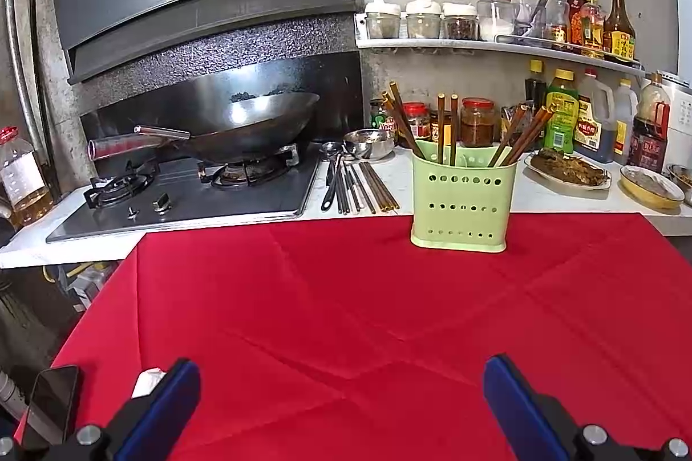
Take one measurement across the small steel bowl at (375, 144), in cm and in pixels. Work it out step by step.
Real size ~ 12.2 cm
Opposite edges: (344, 144), (395, 144)
Apparent size = 395 - 344 = 51 px
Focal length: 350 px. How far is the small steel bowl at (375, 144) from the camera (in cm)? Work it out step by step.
Depth = focal length * real size / apparent size = 350 * 12.2 / 51 = 83.7 cm
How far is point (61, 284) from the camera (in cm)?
86.9
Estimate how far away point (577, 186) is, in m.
0.59
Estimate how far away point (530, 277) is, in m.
0.42
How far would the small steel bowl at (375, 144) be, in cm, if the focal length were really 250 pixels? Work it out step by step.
Depth = focal length * real size / apparent size = 250 * 12.2 / 51 = 59.8 cm
